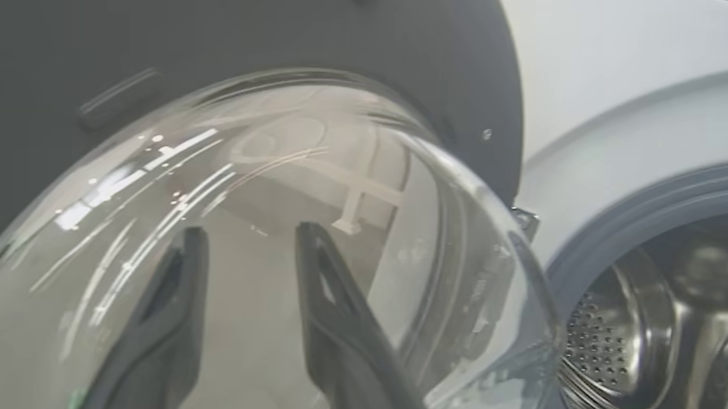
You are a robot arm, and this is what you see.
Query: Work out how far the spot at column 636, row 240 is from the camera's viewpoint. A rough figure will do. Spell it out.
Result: forty centimetres
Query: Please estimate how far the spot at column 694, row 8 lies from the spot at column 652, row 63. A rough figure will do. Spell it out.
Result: four centimetres
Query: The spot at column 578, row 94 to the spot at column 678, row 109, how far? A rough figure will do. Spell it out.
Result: six centimetres
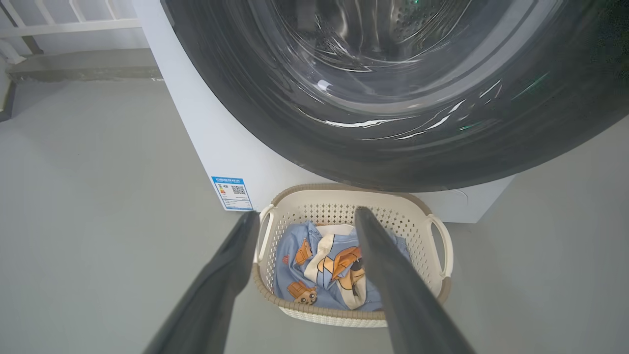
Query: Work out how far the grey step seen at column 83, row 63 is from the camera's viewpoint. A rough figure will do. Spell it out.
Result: ninety-eight centimetres
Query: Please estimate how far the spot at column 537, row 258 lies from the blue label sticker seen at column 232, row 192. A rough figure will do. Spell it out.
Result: sixty-four centimetres
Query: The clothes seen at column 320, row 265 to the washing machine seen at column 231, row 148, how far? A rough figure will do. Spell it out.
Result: twenty-five centimetres
